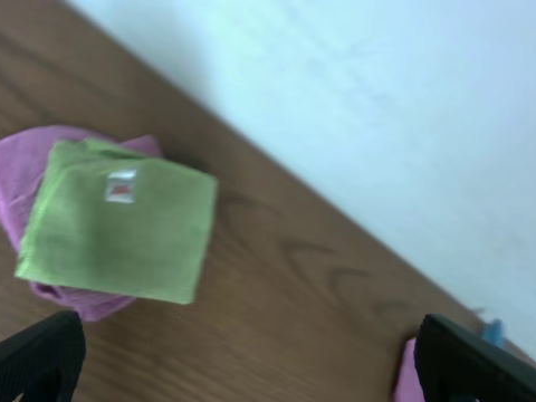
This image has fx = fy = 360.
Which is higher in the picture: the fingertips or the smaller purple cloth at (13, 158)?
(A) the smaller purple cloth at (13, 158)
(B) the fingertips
A

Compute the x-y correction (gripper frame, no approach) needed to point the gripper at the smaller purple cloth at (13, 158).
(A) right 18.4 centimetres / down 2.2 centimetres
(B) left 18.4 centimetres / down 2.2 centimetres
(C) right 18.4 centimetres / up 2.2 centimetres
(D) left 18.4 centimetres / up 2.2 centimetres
B

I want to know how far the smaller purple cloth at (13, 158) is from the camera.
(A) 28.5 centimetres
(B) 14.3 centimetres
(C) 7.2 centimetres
A

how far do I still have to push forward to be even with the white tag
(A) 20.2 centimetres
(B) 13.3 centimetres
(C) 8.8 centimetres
A

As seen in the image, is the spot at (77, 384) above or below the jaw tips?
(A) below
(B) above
A

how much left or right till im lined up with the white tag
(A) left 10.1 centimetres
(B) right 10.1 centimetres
A

